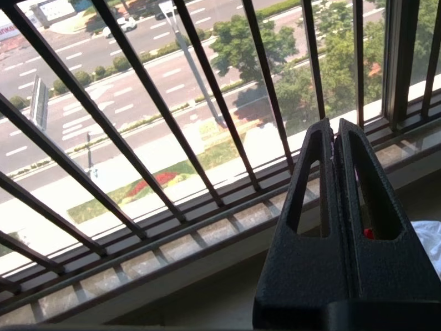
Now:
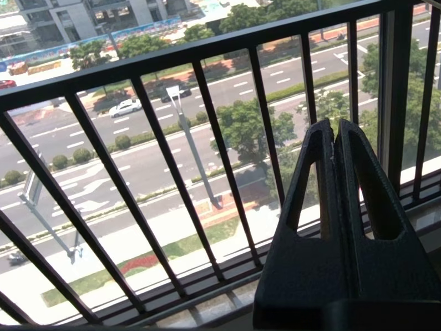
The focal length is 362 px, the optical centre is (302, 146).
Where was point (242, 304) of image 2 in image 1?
[244, 228]
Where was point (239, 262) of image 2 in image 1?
[238, 187]
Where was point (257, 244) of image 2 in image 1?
[256, 168]
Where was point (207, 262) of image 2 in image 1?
[206, 188]
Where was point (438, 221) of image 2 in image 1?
out of view
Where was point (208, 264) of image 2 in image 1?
[208, 190]
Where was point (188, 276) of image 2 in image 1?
[189, 202]
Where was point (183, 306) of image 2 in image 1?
[187, 231]
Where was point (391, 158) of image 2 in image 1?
[400, 73]
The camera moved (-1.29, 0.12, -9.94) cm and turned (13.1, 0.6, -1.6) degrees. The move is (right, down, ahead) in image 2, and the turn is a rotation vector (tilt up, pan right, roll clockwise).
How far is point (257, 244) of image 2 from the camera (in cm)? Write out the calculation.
Same point in image 1: (256, 168)
Lens distortion: small
Corrected for the turn = (256, 168) rotated by (-13.1, -0.6, 1.6) degrees = (248, 252)
Parallax in x = 248 − 257 = -9 px, too small to triangulate
Depth ≈ 132.7 cm
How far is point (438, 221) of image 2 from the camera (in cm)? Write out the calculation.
Same point in image 1: out of view, so can't triangulate
Depth ≈ 142.7 cm
